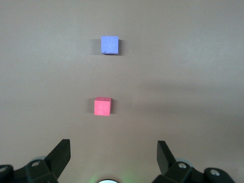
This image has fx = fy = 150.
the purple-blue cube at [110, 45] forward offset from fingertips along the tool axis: 384 millimetres
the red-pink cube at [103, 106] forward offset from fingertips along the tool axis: 407 millimetres
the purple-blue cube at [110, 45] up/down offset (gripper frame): 200 millimetres up
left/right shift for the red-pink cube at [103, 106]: 68 millimetres left
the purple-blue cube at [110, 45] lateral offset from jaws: 38 millimetres left
